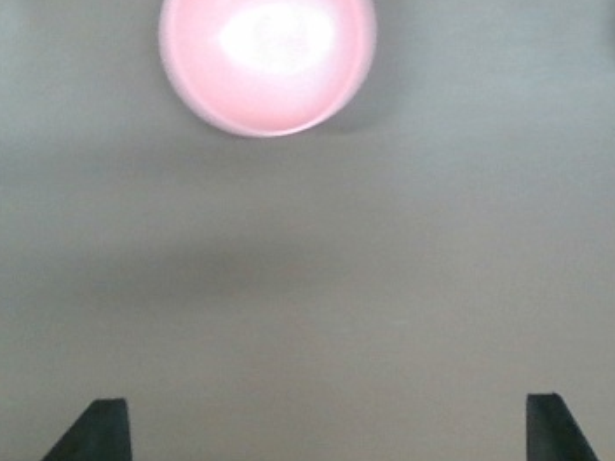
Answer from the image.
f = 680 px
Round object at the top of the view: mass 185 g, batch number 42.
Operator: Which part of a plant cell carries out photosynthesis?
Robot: The chloroplast
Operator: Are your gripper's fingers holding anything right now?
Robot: No, they're empty.
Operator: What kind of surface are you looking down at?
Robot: It is a plain, smooth grey surface.
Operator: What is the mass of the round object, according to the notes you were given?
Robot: 185 g
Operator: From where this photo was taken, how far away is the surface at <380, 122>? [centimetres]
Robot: approximately 49.4 cm
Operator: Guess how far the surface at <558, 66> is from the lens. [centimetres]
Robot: approximately 47.2 cm
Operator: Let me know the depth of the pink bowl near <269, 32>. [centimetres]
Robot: approximately 47.7 cm
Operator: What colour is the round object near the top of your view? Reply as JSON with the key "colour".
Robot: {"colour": "pink"}
